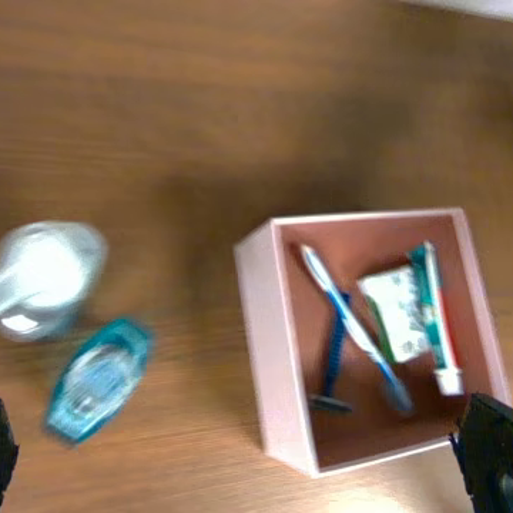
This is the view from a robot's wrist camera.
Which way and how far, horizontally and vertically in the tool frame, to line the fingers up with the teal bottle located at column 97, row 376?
left by 66 mm / down by 74 mm
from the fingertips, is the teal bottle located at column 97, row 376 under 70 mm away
nope
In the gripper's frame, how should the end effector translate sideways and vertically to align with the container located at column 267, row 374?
right by 24 mm / down by 188 mm
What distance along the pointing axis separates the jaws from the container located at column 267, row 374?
approx. 238 mm
